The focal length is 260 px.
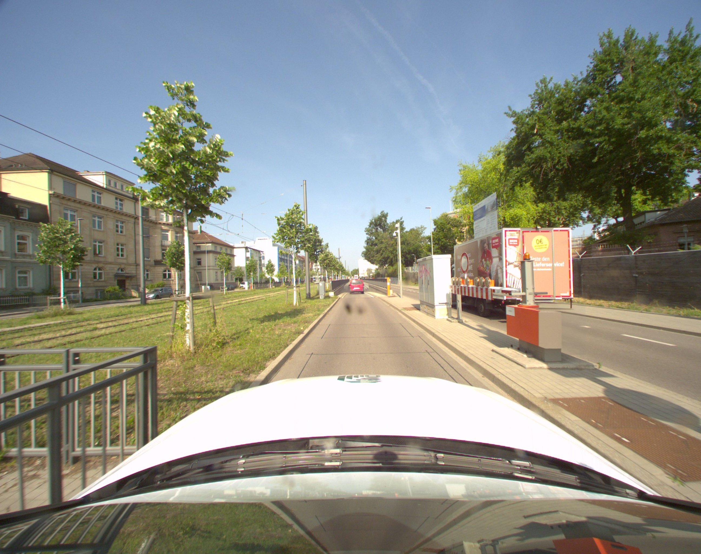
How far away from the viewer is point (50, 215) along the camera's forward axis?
106 feet

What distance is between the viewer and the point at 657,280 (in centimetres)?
1015

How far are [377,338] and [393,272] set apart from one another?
55717 millimetres

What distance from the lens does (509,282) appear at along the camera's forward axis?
7.60 metres

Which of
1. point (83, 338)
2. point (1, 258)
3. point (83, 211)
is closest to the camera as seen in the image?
point (83, 338)

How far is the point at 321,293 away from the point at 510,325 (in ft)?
55.8

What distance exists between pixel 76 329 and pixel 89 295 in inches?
1452

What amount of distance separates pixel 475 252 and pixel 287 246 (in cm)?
1000

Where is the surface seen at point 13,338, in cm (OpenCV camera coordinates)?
(-1182, 215, 907)

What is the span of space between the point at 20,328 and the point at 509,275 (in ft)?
62.0

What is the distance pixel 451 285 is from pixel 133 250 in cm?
5435

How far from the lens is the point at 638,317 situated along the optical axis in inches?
337

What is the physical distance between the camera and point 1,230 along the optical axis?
1057 inches

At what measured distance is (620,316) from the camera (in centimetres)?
894

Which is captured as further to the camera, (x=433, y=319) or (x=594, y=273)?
(x=594, y=273)

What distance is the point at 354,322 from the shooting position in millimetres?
9333

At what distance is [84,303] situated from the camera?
32141 mm

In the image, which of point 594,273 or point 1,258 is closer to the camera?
point 594,273

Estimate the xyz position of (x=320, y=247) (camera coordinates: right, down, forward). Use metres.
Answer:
(-3.44, -2.70, 25.53)

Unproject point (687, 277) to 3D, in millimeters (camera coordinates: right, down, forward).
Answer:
(11698, 78, 9240)

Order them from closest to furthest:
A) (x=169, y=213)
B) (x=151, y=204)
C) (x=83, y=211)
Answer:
(x=151, y=204) < (x=169, y=213) < (x=83, y=211)

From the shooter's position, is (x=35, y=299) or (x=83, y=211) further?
(x=83, y=211)

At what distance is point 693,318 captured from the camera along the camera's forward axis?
7841 millimetres
